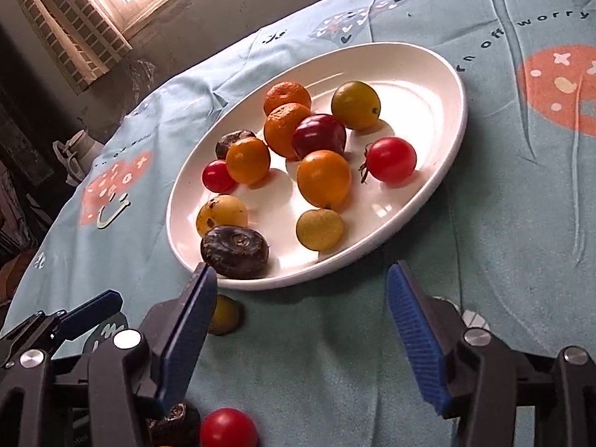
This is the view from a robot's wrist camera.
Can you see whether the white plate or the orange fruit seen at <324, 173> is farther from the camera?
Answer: the white plate
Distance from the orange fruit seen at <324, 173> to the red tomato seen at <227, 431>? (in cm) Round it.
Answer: approx. 16 cm
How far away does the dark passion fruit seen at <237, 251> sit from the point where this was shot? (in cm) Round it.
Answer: approx. 21 cm
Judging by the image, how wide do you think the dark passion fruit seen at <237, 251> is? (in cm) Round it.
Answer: approx. 4 cm
